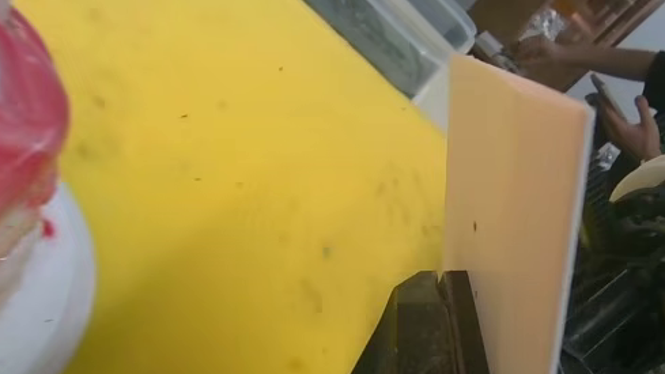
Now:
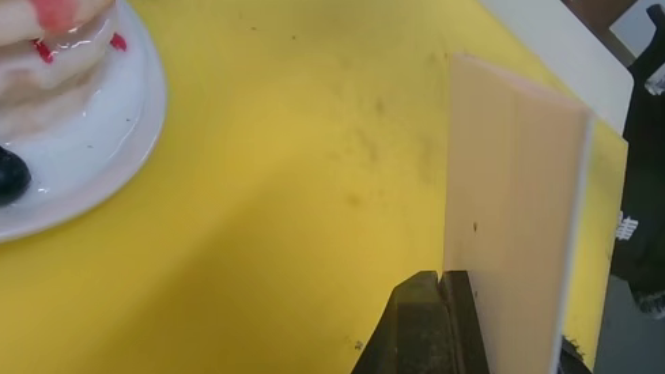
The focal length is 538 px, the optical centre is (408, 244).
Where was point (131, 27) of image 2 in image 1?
[60, 208]
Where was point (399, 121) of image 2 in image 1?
[345, 264]
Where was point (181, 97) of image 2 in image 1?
[114, 268]
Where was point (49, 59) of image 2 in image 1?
out of view
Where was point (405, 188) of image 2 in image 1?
[350, 340]
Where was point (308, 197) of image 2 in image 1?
[246, 368]
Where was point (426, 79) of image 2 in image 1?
[374, 212]
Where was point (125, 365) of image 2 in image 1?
out of view
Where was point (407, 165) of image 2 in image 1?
[352, 313]
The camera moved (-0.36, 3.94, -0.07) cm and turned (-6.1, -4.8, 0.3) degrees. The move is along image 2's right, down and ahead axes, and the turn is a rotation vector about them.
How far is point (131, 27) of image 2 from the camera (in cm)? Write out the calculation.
In image 1: (60, 208)
Lens distortion: small
With the camera's turn undone = (60, 208) rotated by (6.1, 4.8, -0.3) degrees = (117, 155)
Parallax in y = 155 - 27 = 128 px
Pixels from centre = 155 - 244 = -89 px
Depth = (focal length * move down - pixels from centre * move ahead) / parallax = (538 * 3.94 - (-89) * (-0.07)) / 128 = (2119.72 - 6.23) / 128 = 2113.49 / 128 = 16.5 cm
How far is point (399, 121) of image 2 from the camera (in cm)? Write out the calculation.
In image 1: (345, 264)
Lens distortion: small
With the camera's turn undone = (345, 264) rotated by (6.1, 4.8, -0.3) degrees = (390, 207)
Parallax in y = 207 - 121 = 86 px
Pixels from centre = 207 - 244 = -37 px
Depth = (focal length * move down - pixels from centre * move ahead) / parallax = (538 * 3.94 - (-37) * (-0.07)) / 86 = (2119.72 - 2.59) / 86 = 2117.13 / 86 = 24.6 cm
